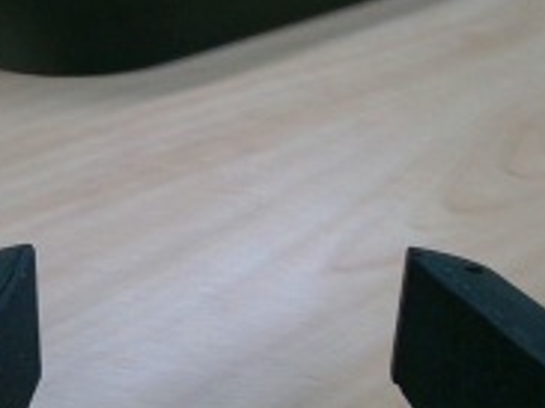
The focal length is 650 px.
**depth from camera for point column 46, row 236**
6.2 in

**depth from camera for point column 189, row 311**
6.1 in

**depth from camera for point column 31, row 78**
7.8 in

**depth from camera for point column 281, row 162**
7.8 in

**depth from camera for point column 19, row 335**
3.4 in

